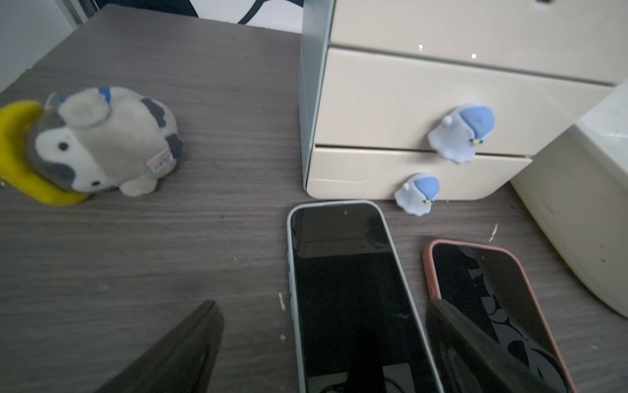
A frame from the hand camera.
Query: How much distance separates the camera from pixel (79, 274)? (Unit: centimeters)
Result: roughly 12.3 cm
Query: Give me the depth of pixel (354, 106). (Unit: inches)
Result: roughly 4.4 in
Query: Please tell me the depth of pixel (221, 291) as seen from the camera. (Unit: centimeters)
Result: roughly 13.0 cm
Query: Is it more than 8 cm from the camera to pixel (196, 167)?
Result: yes
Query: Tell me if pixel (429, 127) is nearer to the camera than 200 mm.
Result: yes
